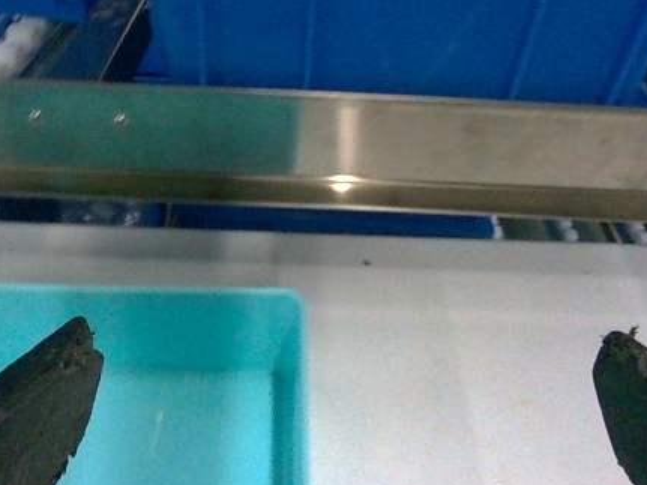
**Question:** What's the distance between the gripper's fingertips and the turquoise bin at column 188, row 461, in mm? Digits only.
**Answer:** 345

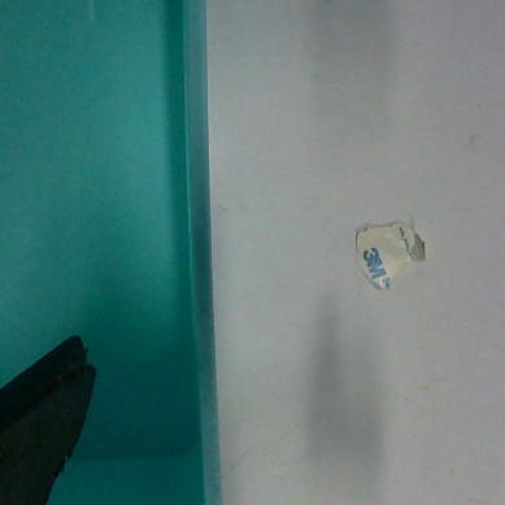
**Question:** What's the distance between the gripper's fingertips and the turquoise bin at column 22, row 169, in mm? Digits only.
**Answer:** 161

